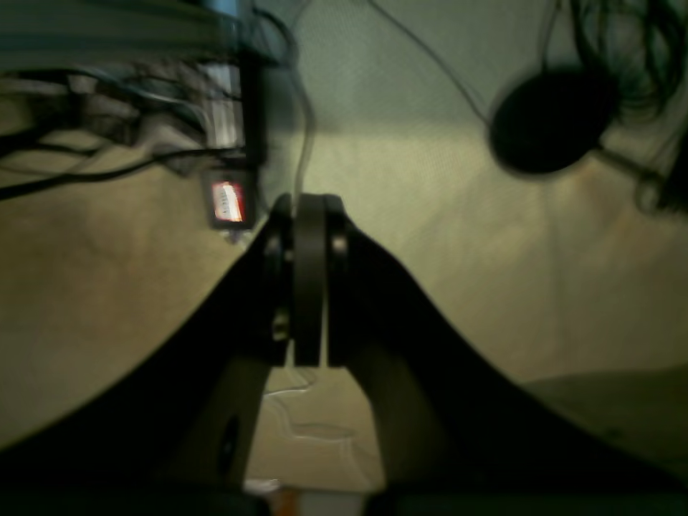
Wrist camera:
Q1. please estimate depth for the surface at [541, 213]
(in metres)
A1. ~0.249 m

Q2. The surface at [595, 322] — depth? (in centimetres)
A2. ~28.5 cm

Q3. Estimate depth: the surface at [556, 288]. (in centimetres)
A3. ~27.2 cm

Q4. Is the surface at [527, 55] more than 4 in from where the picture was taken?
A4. yes

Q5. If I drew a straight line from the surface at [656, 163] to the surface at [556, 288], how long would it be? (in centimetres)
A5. ~9.0 cm

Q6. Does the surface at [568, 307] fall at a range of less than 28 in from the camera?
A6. yes

